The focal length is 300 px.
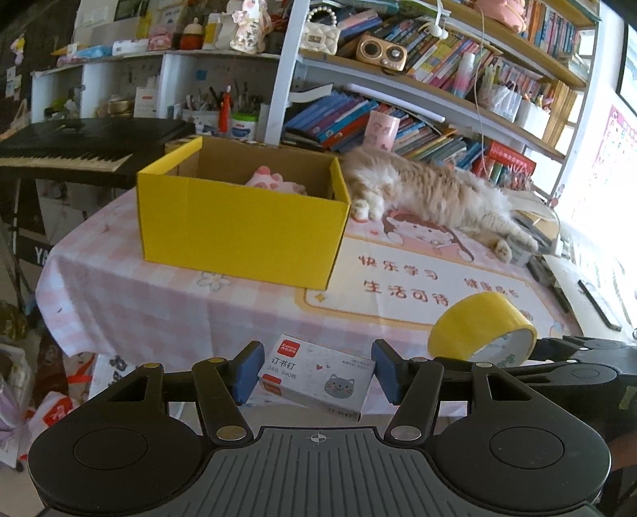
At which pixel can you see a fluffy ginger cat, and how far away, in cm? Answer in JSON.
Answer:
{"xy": [430, 191], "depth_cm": 63.2}

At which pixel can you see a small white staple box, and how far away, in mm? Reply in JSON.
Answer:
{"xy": [317, 376], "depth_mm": 122}

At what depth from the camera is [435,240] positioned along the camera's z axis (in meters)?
0.576

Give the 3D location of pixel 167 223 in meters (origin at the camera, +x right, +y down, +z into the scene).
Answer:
(-0.170, -0.056, 0.297)

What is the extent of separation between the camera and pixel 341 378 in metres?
0.121

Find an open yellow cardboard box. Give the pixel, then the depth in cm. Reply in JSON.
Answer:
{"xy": [243, 223], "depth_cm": 30.1}

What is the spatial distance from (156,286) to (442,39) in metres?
0.933

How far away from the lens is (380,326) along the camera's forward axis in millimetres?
335

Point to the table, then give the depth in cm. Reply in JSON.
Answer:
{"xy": [159, 302], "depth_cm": 31.6}

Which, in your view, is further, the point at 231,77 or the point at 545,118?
the point at 231,77

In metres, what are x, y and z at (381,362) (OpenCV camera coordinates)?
(0.026, 0.037, 0.119)

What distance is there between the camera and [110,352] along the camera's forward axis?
0.409 meters

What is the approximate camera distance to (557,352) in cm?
17.9

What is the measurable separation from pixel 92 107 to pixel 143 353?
3.445 feet

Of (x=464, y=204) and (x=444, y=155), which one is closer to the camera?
(x=464, y=204)

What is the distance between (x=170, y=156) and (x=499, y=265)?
654 millimetres

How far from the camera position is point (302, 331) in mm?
324

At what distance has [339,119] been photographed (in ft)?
2.573

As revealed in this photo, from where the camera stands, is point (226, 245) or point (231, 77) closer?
point (226, 245)

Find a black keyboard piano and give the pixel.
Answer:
(72, 147)

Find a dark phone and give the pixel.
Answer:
(599,304)

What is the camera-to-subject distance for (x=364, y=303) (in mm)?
362

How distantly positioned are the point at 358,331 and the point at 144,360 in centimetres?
33.5
